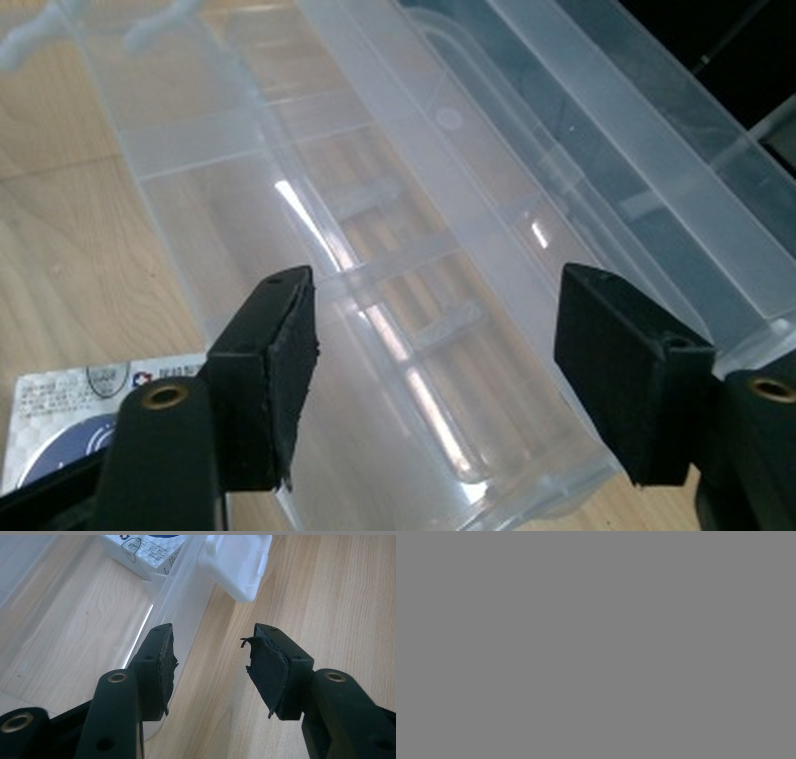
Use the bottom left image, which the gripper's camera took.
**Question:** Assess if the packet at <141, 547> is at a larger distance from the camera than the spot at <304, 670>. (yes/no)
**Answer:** Yes

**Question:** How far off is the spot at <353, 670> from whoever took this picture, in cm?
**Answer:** 18.4 centimeters

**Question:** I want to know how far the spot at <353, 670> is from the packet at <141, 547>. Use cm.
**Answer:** 21.7 centimeters

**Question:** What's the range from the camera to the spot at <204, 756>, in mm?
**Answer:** 167 millimeters

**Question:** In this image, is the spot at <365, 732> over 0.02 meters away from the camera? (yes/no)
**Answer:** Yes

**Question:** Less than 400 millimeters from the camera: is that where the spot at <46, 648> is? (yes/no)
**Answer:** Yes

